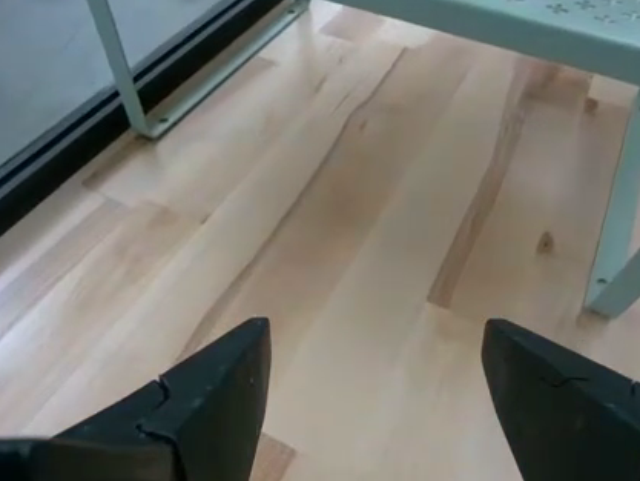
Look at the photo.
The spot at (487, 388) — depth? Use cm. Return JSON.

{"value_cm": 22.4}

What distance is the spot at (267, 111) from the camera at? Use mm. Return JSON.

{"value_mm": 349}

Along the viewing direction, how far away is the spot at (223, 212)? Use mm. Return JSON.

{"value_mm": 293}

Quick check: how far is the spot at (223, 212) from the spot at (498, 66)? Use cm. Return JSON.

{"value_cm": 24.3}

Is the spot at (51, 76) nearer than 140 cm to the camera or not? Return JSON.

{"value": false}

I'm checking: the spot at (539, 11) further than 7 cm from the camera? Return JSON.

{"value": true}

